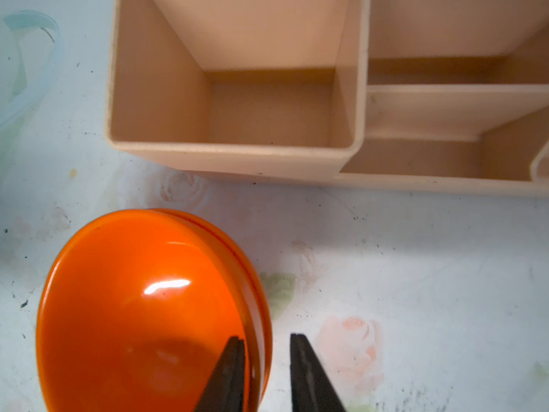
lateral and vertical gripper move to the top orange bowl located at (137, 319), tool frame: left: 63 mm, down: 22 mm
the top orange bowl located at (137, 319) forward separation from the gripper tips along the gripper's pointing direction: 27 mm
